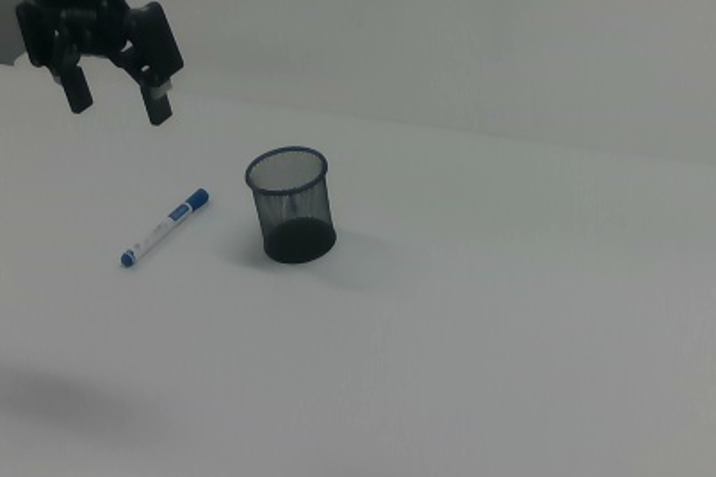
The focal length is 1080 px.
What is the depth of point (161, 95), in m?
0.89
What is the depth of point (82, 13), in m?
0.87
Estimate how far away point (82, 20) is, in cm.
87.2
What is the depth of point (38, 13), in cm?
90.7
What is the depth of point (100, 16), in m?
0.86
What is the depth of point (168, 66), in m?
0.86
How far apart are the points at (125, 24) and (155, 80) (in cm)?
5.1
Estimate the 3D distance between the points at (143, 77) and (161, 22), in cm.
4.8
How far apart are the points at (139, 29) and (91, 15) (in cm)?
5.0
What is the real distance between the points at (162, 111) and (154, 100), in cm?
1.1
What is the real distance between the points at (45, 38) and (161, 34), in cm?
13.1
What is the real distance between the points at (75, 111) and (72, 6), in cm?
13.2
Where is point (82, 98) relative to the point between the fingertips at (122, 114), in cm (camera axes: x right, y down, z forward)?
-3.8, -1.5, 1.8
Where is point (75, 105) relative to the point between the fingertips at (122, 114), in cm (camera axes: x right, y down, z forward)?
-4.3, -0.8, 1.2
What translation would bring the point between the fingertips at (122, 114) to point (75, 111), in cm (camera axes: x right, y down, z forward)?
-4.3, -0.4, 1.4
